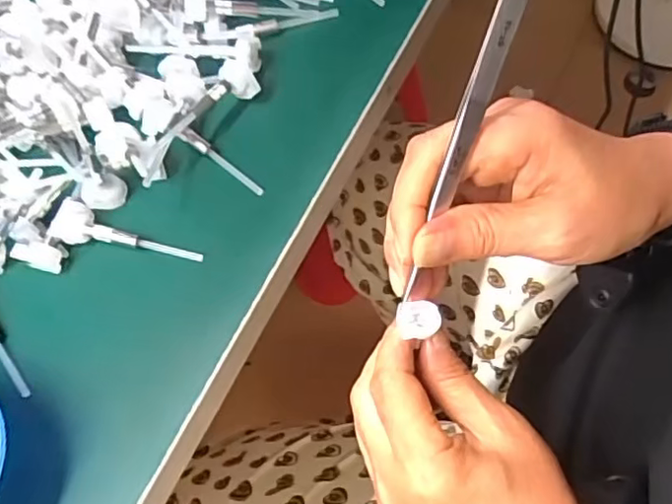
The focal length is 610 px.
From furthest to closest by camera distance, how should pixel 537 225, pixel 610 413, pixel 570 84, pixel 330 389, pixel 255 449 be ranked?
pixel 570 84 → pixel 330 389 → pixel 255 449 → pixel 610 413 → pixel 537 225

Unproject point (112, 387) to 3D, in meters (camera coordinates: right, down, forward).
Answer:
(-0.098, 0.062, 0.284)

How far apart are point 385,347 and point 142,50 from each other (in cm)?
20.0

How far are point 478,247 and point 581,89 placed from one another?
1.179 metres

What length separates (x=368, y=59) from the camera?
1.082ft

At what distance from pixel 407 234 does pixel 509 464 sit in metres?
0.100

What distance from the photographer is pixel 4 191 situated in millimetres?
315

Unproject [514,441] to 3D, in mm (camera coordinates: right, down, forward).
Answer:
(73, 77, 237)

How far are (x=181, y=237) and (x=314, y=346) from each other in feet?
1.914

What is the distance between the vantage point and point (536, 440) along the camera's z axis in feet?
0.779

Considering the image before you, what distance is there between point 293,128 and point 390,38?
0.072 m

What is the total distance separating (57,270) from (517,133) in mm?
216

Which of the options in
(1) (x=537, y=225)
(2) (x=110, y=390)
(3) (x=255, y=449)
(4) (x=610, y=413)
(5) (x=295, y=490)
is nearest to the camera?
(1) (x=537, y=225)

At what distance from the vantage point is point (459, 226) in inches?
9.31

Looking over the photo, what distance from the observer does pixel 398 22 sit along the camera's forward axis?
33.6 cm

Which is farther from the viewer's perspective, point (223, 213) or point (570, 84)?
point (570, 84)

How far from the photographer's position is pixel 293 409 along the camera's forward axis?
2.764ft

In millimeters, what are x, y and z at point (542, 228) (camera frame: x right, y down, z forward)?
(81, -9, 233)

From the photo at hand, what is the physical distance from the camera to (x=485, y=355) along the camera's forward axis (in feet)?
1.498

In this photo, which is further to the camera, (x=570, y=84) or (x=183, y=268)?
(x=570, y=84)

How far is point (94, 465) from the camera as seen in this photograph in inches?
10.72

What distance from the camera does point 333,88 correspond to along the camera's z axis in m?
0.327
